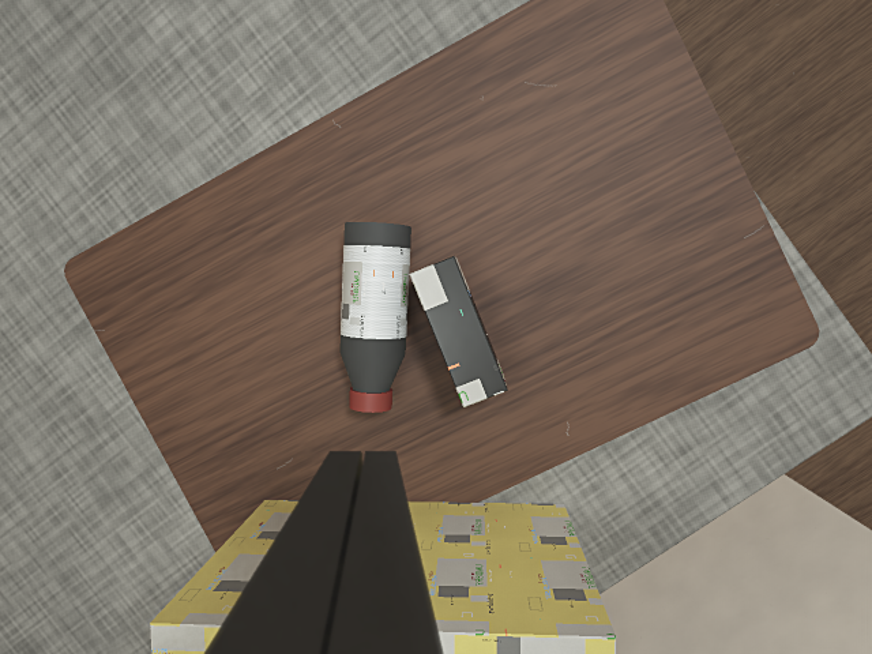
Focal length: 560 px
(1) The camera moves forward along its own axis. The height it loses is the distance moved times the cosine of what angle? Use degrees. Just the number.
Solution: 6
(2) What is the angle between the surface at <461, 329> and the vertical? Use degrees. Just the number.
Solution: 90
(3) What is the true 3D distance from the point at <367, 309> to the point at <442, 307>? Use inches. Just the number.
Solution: 2.1
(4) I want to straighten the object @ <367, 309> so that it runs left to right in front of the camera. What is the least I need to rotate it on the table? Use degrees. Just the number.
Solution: 87
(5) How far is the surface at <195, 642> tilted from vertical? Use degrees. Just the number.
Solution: 90
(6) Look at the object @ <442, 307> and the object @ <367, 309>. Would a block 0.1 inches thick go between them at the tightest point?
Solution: yep
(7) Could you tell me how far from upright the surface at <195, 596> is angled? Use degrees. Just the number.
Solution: 0
